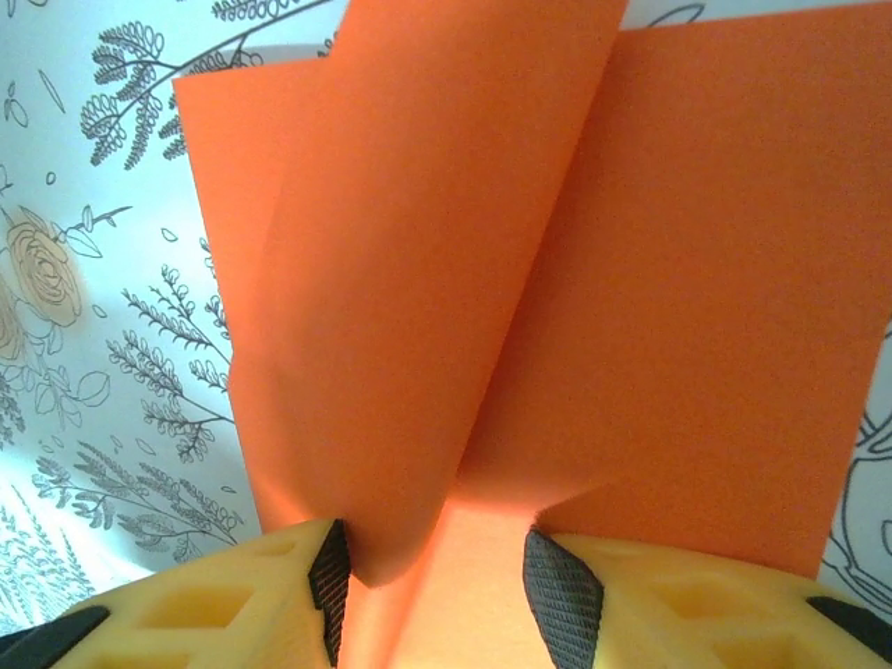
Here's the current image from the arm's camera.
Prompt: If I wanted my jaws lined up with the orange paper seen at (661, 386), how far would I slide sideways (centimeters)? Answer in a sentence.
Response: The left-right offset of the orange paper seen at (661, 386) with respect to the end effector is 2.5 centimeters to the right.

